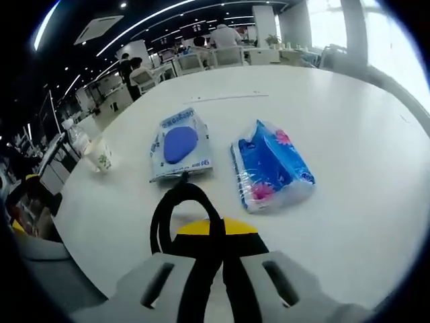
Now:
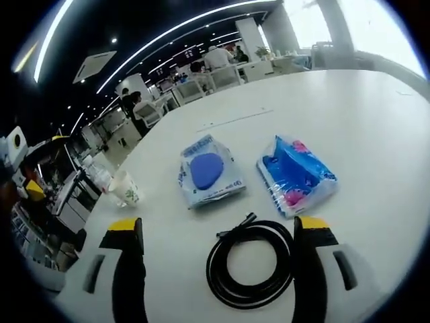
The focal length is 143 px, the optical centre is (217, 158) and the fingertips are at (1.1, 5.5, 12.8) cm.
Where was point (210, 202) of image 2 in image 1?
[174, 178]
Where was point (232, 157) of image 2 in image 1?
[208, 135]
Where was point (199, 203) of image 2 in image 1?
[163, 177]
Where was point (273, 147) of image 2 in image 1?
[252, 131]
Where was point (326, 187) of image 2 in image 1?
[300, 188]
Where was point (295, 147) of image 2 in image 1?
[277, 136]
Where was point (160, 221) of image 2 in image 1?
[125, 190]
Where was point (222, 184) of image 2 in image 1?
[190, 160]
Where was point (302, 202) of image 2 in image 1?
[269, 199]
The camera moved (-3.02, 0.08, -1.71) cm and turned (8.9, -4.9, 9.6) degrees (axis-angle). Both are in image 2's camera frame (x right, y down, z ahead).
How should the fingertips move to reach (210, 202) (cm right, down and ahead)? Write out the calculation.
Match in image 1: (174, 178)
Lens distortion: small
Corrected for the turn = (174, 178) rotated by (-8.9, 4.9, -9.6) degrees = (191, 207)
Shift in x = 191 - 210 = -19 px
Pixels from centre = 191 - 217 = -26 px
Depth = (focal length × move right - pixels from centre × move ahead) / shift = (143 × (-3.02) - (-26) × (-1.71)) / (-19) = (-431.86 - 44.46) / (-19) = -476.32 / (-19) = 25.1 cm
Right of the camera ≈ -1.3 cm
Down from the camera ≈ 8.0 cm
From the fingertips = (right, down, depth) - fingertips = (-1.3, 8.0, 25.1) - (1.1, 5.5, 12.8) = (-2.4, 2.5, 12.3) cm
Between the fingers? no
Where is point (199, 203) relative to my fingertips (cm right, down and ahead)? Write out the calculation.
Match in image 1: (163, 177)
Lens distortion: too large to triangulate
Depth by eye ≈ 22.8 cm
Right of the camera ≈ -2.9 cm
Down from the camera ≈ 7.5 cm
From the fingertips = (right, down, depth) - fingertips = (-2.9, 7.5, 22.8) - (1.1, 5.5, 12.8) = (-4.0, 2.0, 10.0) cm
Between the fingers? no
